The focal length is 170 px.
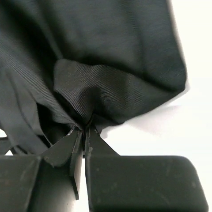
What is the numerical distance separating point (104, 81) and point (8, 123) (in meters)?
0.179

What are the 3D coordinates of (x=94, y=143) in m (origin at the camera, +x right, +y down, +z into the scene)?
(-0.006, 0.021, 0.096)

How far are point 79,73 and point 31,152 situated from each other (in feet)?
0.533

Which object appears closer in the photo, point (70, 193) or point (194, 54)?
point (70, 193)

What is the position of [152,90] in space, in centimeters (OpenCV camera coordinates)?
(3.6, -1.3, 13.8)

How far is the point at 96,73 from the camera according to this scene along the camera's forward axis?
0.143 metres

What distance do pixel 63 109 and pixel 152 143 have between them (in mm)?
88

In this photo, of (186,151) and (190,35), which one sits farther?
(186,151)

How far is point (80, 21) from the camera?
0.147 metres

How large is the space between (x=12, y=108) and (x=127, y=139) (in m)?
0.165

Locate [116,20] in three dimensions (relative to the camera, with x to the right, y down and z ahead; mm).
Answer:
(8, -65, 132)

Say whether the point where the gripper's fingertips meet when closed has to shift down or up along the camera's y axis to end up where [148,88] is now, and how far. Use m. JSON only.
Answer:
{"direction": "up", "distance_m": 0.033}

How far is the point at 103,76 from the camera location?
143mm

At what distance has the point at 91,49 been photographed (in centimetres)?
15.6

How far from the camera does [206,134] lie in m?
0.131

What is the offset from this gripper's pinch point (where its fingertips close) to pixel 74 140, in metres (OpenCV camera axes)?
(-0.001, 0.002, -0.048)

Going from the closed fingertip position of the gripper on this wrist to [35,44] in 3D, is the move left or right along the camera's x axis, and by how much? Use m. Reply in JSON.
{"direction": "left", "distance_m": 0.056}

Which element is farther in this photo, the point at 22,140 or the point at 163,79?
the point at 22,140

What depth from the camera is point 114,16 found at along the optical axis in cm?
13.1

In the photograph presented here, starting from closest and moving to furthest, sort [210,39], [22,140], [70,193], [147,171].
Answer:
[147,171] < [70,193] < [210,39] < [22,140]

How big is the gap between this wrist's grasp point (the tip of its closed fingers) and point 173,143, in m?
0.076

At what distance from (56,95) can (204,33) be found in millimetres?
120

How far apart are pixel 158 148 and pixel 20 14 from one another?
185 millimetres

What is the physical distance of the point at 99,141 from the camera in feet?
0.327

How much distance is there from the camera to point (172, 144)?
15.1 cm

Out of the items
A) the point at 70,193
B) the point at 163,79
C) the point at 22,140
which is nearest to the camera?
the point at 70,193

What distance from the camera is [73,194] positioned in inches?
3.17
